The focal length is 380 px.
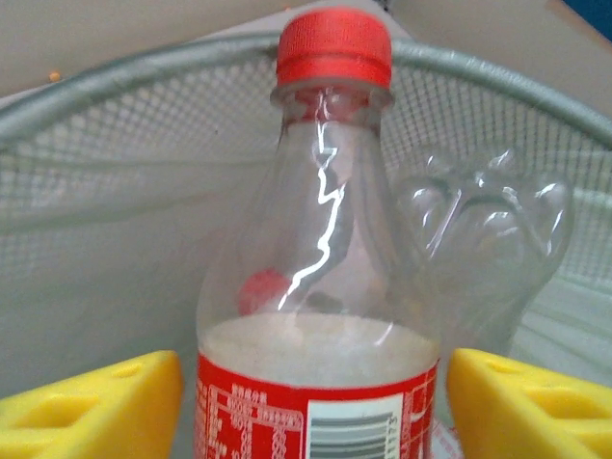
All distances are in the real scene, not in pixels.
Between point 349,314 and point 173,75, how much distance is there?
79 mm

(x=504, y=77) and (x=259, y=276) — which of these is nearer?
(x=259, y=276)

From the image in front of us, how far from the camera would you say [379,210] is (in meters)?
0.089

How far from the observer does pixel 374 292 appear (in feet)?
0.267

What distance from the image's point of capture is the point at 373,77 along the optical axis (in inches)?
3.52

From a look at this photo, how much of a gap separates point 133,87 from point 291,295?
69 millimetres

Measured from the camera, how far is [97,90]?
0.092 metres

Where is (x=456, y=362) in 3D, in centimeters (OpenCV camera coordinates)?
(3.5, 3.1, 8.8)

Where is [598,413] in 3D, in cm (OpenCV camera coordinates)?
(5.0, 3.2, 6.5)

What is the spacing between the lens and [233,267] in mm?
90

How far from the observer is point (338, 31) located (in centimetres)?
8.8

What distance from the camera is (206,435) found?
0.268ft

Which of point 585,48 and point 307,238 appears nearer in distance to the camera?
point 307,238

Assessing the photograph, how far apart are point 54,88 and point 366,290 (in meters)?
0.085

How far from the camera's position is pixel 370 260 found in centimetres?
8.3

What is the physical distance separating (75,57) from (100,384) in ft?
1.545

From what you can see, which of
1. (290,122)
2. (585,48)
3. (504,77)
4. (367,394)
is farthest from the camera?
(585,48)

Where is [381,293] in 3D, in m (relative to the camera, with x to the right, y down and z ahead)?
(0.016, 0.014, 0.082)

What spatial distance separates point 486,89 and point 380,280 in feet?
0.286

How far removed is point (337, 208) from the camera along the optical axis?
85 millimetres

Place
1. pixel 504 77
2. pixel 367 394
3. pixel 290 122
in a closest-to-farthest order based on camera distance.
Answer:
pixel 367 394 → pixel 290 122 → pixel 504 77

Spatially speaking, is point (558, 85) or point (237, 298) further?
point (558, 85)

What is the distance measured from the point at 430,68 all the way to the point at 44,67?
1.486 ft
